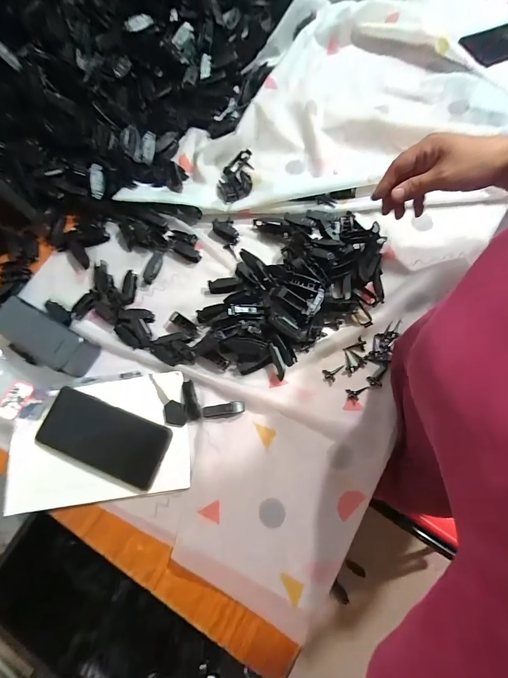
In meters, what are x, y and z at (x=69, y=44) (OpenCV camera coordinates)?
(-0.269, -0.429, 0.487)

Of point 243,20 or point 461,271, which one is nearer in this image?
point 461,271

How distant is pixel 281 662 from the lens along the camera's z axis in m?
0.311

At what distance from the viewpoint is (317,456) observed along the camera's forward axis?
1.245 ft

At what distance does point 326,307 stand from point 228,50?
1.621 ft

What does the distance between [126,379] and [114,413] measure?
0.047m

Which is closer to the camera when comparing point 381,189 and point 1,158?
point 381,189

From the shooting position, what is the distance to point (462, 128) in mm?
460

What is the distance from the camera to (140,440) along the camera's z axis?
15.60 inches

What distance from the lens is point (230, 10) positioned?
1.880 ft

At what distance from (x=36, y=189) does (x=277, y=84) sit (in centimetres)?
41.4

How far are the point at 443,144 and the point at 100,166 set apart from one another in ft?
1.469

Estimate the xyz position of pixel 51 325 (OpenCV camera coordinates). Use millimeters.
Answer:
(-267, -15, 421)

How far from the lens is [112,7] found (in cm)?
52.2

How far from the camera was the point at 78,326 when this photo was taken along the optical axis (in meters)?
0.464

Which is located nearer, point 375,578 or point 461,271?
point 461,271

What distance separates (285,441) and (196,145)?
1.625 feet

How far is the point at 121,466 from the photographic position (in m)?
0.388

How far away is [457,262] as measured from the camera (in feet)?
1.370

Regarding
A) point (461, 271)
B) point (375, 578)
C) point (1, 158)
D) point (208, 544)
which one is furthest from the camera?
point (375, 578)

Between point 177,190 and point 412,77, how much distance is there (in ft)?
1.434

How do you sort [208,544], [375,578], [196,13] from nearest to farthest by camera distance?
[208,544] → [196,13] → [375,578]

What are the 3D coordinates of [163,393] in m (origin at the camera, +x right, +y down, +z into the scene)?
(-0.119, 0.075, 0.414)
